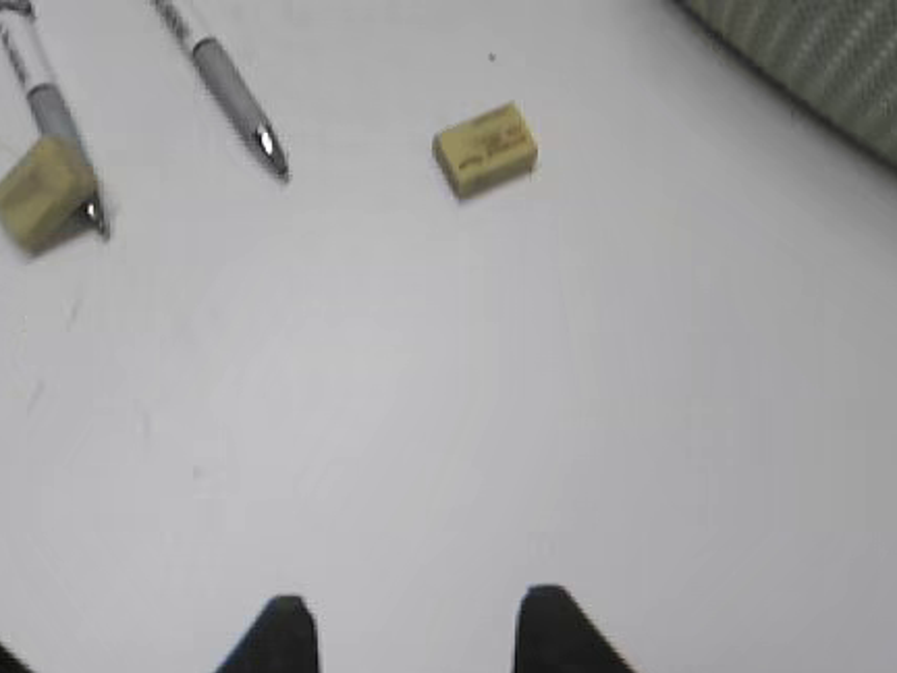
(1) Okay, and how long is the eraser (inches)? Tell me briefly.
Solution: 1.3 inches end to end.
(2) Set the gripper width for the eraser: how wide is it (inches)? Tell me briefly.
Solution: Something like 0.9 inches.
